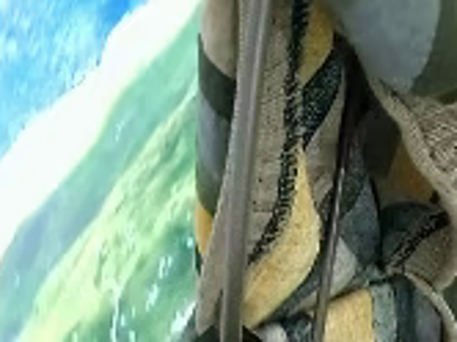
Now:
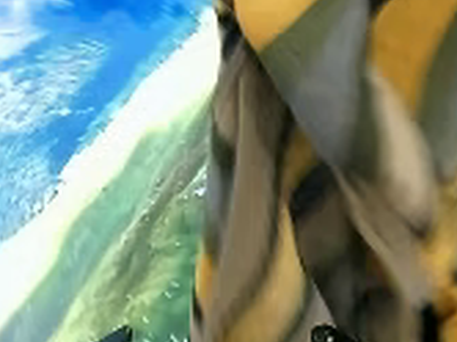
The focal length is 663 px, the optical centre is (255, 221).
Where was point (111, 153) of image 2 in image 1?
[163, 19]
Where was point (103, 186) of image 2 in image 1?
[152, 58]
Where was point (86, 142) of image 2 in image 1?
[135, 3]
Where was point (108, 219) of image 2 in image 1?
[156, 97]
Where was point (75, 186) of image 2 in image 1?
[120, 55]
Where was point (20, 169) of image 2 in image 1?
[57, 29]
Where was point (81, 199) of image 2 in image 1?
[125, 72]
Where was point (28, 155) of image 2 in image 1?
[67, 13]
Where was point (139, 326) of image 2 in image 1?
[183, 224]
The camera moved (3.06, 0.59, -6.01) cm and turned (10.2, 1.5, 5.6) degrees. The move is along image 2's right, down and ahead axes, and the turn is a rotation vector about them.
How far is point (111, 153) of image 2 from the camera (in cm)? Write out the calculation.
Same point in image 1: (163, 19)
Lens distortion: small
Corrected for the turn = (163, 19) rotated by (-10.2, -1.5, -5.6) degrees = (136, 152)
Shift in x = 136 - 111 = 25 px
Pixels from centre = 136 - 255 = -119 px
Depth = (focal length × move right - pixels from centre × move ahead) / shift = (663 × 3.06 - (-119) × (-6.01)) / 25 = (2028.78 - 715.19) / 25 = 1313.59 / 25 = 52.5 cm
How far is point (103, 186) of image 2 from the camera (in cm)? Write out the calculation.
Same point in image 1: (152, 58)
Lens distortion: small
Corrected for the turn = (152, 58) rotated by (-10.2, -1.5, -5.6) degrees = (128, 190)
Shift in x = 128 - 103 = 25 px
Pixels from centre = 128 - 255 = -127 px
Depth = (focal length × move right - pixels from centre × move ahead) / shift = (663 × 3.06 - (-127) × (-6.01)) / 25 = (2028.78 - 763.27) / 25 = 1265.51 / 25 = 50.6 cm
